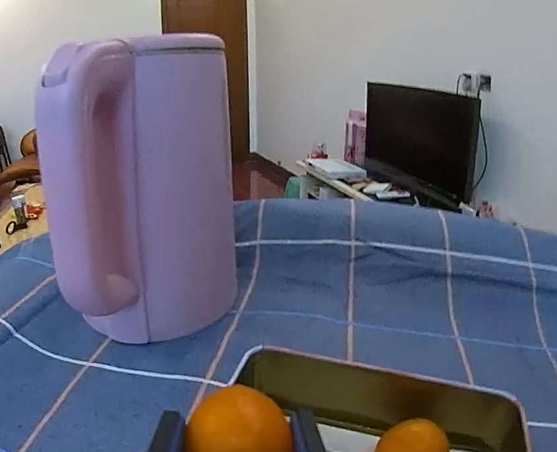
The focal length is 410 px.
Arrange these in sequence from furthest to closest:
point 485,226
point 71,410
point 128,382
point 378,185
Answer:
point 378,185
point 485,226
point 128,382
point 71,410

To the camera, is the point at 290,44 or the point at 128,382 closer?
the point at 128,382

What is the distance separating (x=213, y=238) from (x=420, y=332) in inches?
6.84

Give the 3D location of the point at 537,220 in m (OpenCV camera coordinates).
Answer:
(0.981, -0.079, 1.322)

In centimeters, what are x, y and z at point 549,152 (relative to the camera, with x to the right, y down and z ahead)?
(98.8, -32.8, 124.0)

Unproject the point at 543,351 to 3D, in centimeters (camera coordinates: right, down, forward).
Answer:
(22.5, 8.9, 27.5)

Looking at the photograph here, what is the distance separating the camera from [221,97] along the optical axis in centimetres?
27.6

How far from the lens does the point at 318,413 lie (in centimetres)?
20.8

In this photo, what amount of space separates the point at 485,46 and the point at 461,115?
0.368 metres

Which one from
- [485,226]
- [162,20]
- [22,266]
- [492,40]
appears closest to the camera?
[22,266]

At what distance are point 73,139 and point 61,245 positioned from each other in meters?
0.056

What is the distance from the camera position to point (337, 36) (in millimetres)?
2550

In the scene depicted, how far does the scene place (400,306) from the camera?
1.056ft

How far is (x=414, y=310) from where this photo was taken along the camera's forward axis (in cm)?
31.9

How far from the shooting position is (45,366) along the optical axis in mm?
233

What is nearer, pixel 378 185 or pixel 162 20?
pixel 378 185

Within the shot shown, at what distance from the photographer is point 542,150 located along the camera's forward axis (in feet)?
4.157

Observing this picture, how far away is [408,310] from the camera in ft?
1.046

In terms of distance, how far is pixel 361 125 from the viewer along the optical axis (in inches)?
87.94

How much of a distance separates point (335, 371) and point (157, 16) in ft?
13.901

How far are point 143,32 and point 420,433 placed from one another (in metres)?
4.237

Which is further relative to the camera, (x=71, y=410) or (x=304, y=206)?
(x=304, y=206)

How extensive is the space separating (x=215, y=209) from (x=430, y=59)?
188.7 centimetres
